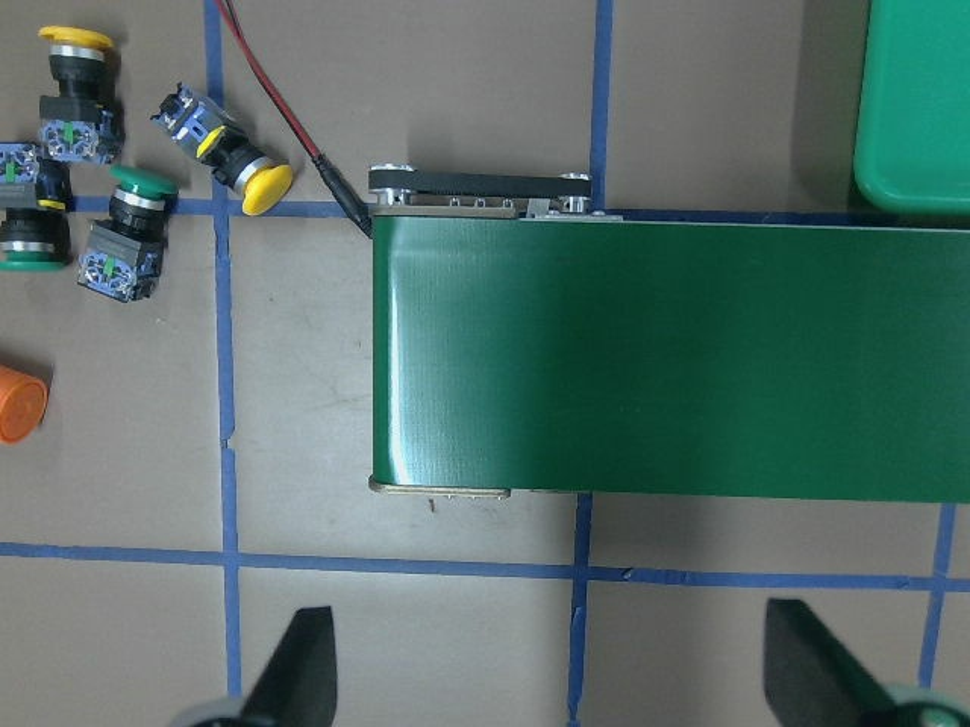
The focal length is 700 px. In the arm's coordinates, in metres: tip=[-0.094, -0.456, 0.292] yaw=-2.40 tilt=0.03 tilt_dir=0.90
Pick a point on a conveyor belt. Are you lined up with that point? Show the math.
Conveyor belt: pixel (667, 356)
Spot straight below the gripper: (526, 422)
Offset right in the image: about 0.076 m
Offset up in the image: about 0.034 m
Image right, in the arm's axes = (cos(yaw), sin(yaw)) = (cos(-2.40), sin(-2.40)) = (-0.737, -0.675)
Image up, in the arm's axes = (-sin(yaw), cos(yaw)) = (0.675, -0.737)
Move = offset right * image right + offset up * image up = 0.076 * (-0.737, -0.675) + 0.034 * (0.675, -0.737) = (-0.033, -0.076) m
Target = tip + move = (-0.094, -0.456) + (-0.033, -0.076) = (-0.127, -0.532) m
Distance to move = sqrt((-0.033)^2 + (-0.076)^2) = 0.083 m
Lined up (within 0.02 m)? 0.083 >= 0.02, so no
